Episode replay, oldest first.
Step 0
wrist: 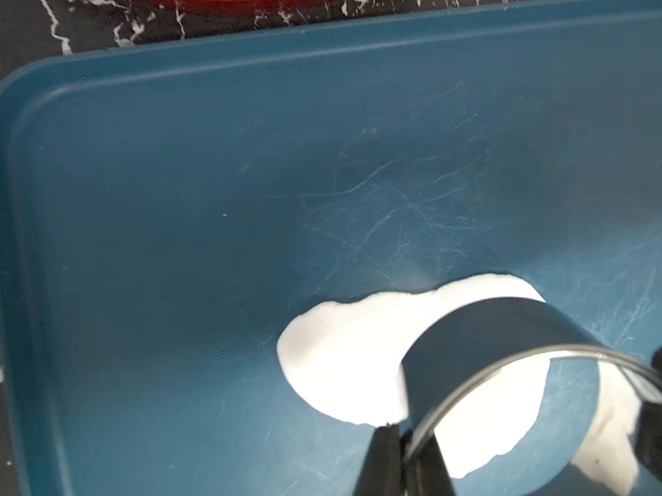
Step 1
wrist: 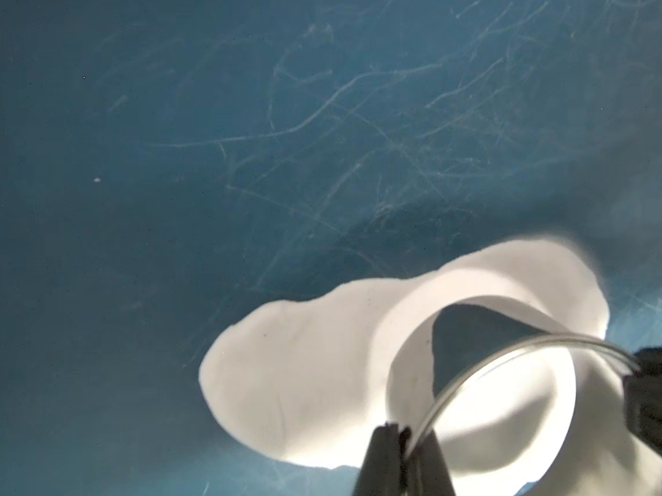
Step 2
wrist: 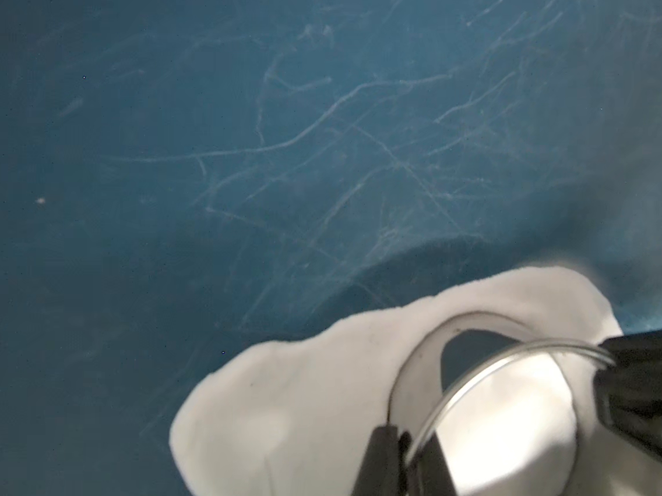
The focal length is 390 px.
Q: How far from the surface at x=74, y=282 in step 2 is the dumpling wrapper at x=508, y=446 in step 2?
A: 13.5 centimeters
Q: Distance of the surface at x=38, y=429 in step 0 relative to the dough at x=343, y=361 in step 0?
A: 12.5 centimeters
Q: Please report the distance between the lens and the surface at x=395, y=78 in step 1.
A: 11.9 centimeters
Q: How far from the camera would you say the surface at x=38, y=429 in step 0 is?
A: 19.1 centimeters
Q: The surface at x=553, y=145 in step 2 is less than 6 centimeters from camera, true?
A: no
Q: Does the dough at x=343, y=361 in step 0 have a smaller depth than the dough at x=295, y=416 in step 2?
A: no
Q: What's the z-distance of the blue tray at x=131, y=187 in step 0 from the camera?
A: 19.2 centimeters
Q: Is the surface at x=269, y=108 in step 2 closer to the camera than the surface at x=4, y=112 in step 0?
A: yes
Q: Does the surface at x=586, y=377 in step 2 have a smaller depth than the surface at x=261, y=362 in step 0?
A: yes
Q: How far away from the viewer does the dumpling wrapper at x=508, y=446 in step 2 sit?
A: 11.8 centimeters
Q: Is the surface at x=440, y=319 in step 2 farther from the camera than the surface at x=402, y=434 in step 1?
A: yes
